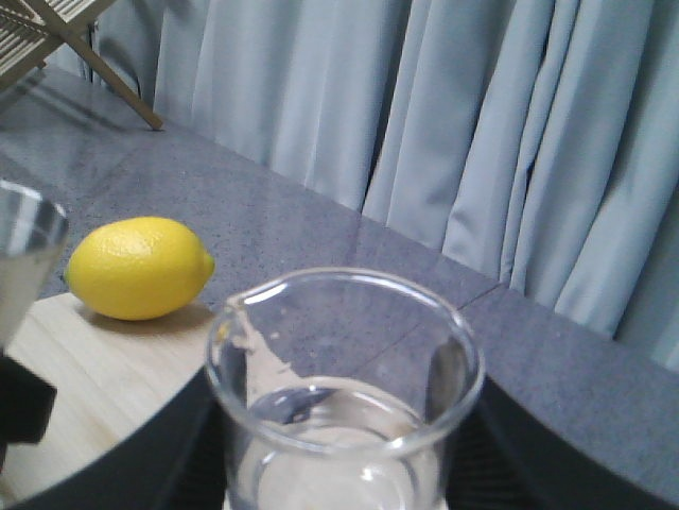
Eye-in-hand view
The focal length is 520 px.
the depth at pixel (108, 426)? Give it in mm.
264
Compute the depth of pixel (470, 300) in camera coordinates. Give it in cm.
52.2
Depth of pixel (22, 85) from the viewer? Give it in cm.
91.9
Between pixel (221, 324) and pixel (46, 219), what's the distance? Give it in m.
0.079
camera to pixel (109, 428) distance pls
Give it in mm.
262
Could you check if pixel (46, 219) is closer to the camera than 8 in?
Yes
